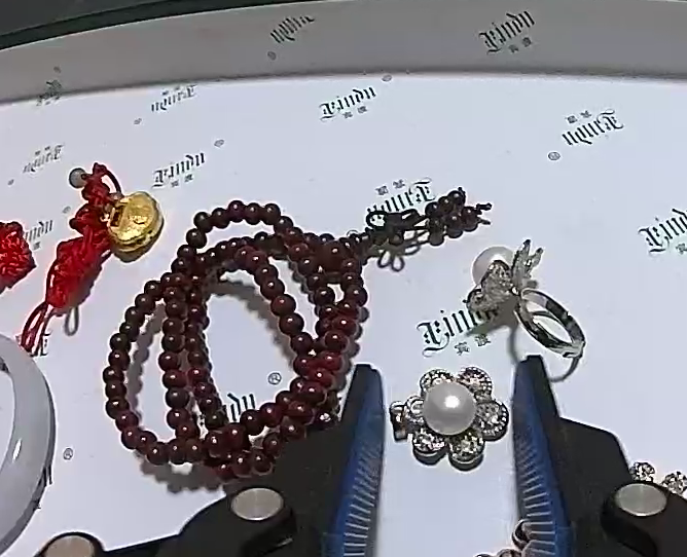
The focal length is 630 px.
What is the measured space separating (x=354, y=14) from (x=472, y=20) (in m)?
0.039

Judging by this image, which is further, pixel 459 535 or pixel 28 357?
pixel 28 357

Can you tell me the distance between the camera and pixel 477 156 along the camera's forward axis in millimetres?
171

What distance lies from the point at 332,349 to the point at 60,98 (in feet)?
0.639

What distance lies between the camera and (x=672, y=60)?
0.549 feet

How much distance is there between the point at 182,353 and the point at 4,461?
57mm

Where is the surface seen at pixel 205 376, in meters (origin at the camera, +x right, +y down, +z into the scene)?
(-0.033, 0.023, 0.145)

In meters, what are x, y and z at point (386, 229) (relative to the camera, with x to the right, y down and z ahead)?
(0.011, -0.012, 0.160)

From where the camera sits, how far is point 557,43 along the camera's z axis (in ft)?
0.582

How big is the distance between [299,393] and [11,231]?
126mm

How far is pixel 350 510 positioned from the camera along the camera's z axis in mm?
85

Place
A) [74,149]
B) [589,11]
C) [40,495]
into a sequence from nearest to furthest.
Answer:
[40,495] < [589,11] < [74,149]

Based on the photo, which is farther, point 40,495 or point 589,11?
point 589,11

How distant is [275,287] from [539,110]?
0.309 ft

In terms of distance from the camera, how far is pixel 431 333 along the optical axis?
14.3cm

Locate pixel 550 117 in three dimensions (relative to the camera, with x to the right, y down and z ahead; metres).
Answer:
(0.060, -0.047, 0.174)

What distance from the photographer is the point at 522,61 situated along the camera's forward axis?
0.609ft

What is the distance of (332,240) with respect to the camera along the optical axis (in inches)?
6.19

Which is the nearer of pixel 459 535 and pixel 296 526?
pixel 296 526

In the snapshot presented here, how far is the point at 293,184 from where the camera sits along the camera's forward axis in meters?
0.182

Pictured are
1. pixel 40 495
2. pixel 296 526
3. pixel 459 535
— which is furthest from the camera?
pixel 40 495

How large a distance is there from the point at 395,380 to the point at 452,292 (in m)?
0.026

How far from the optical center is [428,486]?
122 mm
